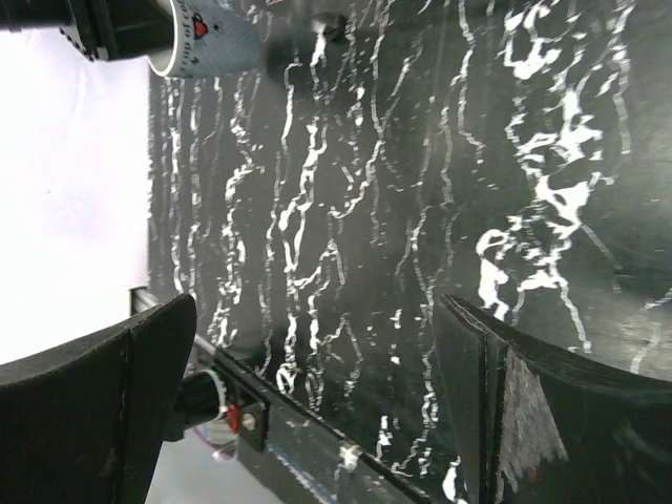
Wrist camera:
**Question:** Quick one: depth of the point at x=543, y=419, in centimetres? Roughly is fine. Write numbers in words.
**Answer:** Eight centimetres.

**Question:** Which is further into the scene, the point at x=232, y=61 or the point at x=280, y=466?
**Answer:** The point at x=280, y=466.

**Question:** Which of the point at x=91, y=489 and the point at x=229, y=446 is at the front, depth-wise?
**Answer:** The point at x=91, y=489.

**Question:** What is the distance between the camera and the point at x=508, y=369, in centimetres? Roughly is fine. Write numbers in words.
**Answer:** Nine centimetres.

**Question:** How far is the point at x=508, y=369 located from the point at x=229, y=446, in centimetres? Roughly is fine. Write numbers in words.
**Answer:** Fifty-four centimetres.

**Question:** What's the depth of the point at x=517, y=373 in this frame, in centimetres? Roughly is fine. Write numbers in words.
**Answer:** Nine centimetres.

